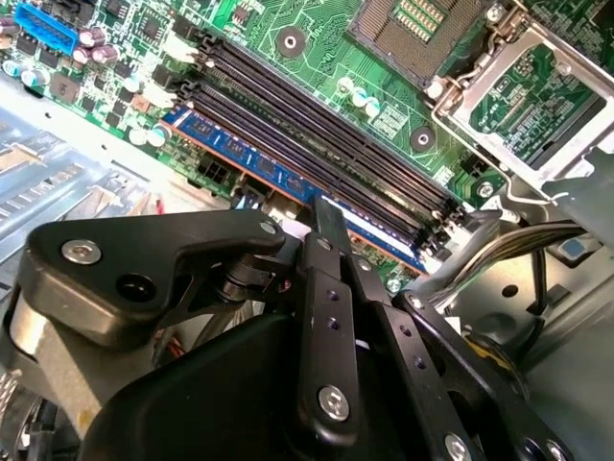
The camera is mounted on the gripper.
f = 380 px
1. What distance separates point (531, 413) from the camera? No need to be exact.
Roughly 3 in.
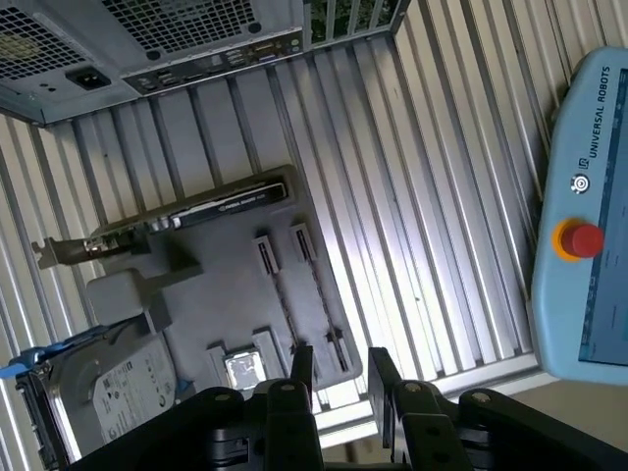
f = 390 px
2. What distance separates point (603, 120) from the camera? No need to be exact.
Roughly 13 in.
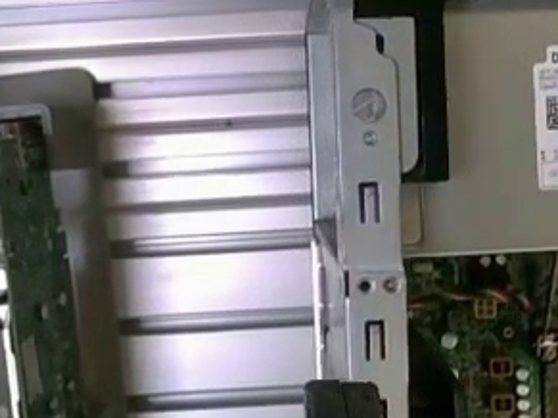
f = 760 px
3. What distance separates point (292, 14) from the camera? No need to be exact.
Roughly 15 in.
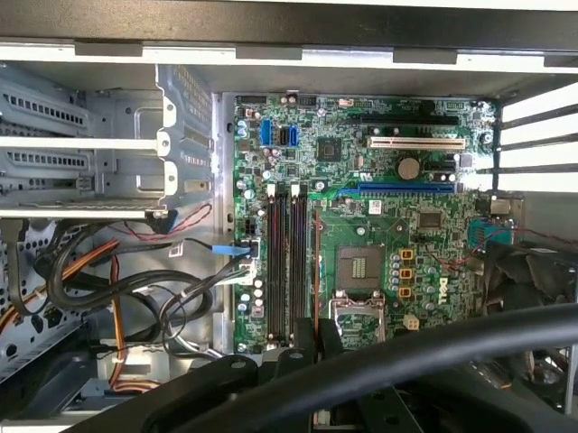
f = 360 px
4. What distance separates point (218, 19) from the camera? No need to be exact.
Roughly 6 in.
